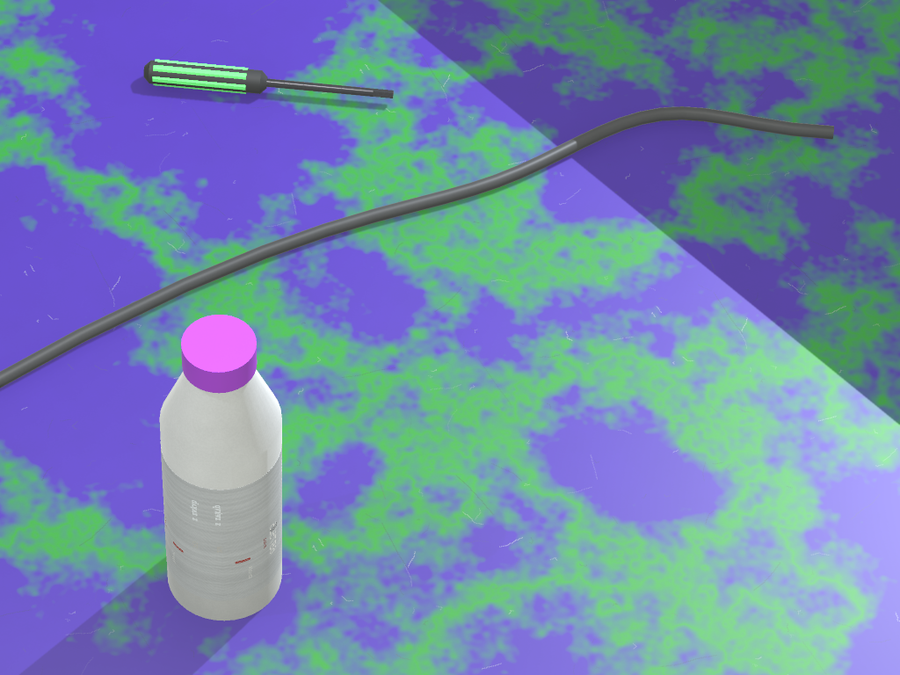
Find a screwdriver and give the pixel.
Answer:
(236, 79)

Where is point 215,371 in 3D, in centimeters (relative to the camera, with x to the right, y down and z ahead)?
(-9.2, 1.3, 120.6)

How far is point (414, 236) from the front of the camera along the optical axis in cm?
146.7

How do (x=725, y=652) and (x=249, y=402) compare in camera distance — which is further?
(x=725, y=652)

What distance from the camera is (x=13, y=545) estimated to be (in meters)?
1.341

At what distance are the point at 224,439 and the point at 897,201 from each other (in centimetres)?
42.2

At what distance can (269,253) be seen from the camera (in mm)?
1450

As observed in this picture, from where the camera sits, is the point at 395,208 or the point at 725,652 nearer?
the point at 725,652

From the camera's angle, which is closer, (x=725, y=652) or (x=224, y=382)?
(x=224, y=382)

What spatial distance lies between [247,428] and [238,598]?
10.8cm

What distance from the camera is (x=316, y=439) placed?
4.547 feet

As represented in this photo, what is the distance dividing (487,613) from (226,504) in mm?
140

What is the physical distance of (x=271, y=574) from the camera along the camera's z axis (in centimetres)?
131.3

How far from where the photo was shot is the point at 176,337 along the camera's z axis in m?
1.421

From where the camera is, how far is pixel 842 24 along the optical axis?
61.97 inches

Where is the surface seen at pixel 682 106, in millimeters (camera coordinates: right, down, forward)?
(116, -115, 1523)

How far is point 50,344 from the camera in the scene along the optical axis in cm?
140.8

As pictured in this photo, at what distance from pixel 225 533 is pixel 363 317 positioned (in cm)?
19.3
